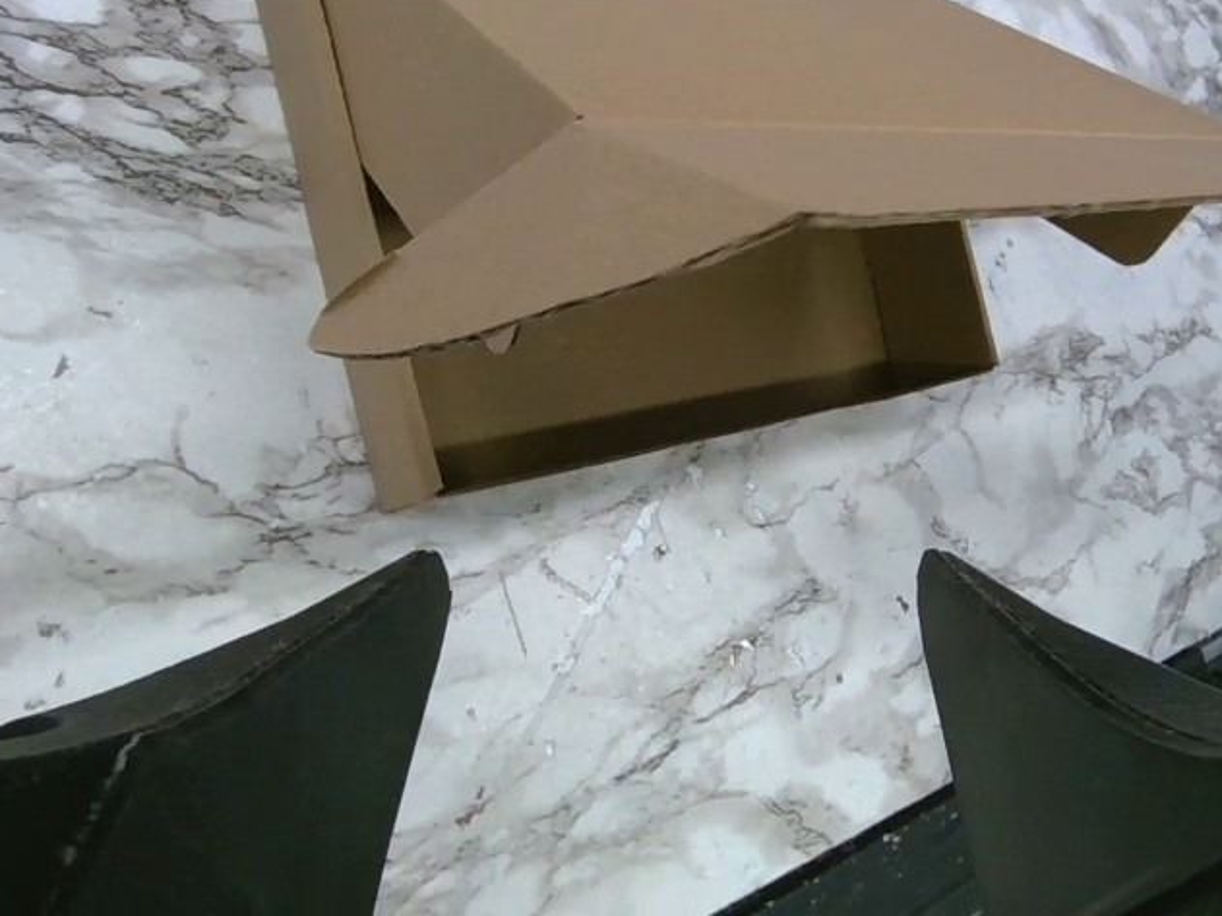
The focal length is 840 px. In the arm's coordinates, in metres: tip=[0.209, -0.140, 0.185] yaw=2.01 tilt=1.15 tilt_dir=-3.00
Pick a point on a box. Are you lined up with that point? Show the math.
Box: at (647, 181)
Where the gripper would land if lowered vertically: (426, 594)
Error right in the picture ≈ -0.021 m (as if seen from straight overhead; perspective puts the point's pixel right of the landing spot)
Error up in the picture ≈ 0.055 m
Picture right, in the arm's axes = (cos(yaw), sin(yaw)) = (cos(2.01), sin(2.01)) = (-0.425, 0.905)
Picture up, in the arm's axes = (-sin(yaw), cos(yaw)) = (-0.905, -0.425)
Move = error right · picture right + error up · picture up = -0.021 · (-0.425, 0.905) + 0.055 · (-0.905, -0.425) = (-0.041, -0.042) m
Goal = tip + move = (0.209, -0.140) + (-0.041, -0.042) = (0.168, -0.182) m
Length of the move = √((-0.041)² + (-0.042)²) = 0.059 m
Lined up (within 0.02 m)? 0.059 ≥ 0.02, so no
